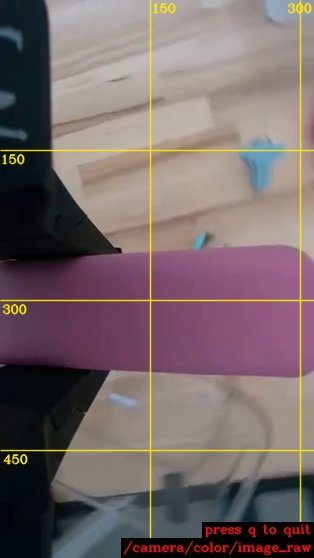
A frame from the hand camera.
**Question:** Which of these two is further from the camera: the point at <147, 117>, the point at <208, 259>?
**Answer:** The point at <147, 117>

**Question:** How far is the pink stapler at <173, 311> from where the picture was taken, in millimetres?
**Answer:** 67 mm

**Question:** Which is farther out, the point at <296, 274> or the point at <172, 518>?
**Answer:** The point at <172, 518>

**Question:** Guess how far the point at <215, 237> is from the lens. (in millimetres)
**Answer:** 343 mm

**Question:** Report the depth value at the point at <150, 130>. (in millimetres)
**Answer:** 347 mm

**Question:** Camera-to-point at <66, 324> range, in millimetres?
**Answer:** 73 mm

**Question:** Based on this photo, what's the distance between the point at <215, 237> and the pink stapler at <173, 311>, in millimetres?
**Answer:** 291 mm

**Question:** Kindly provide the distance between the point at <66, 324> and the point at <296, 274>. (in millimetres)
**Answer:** 56 mm

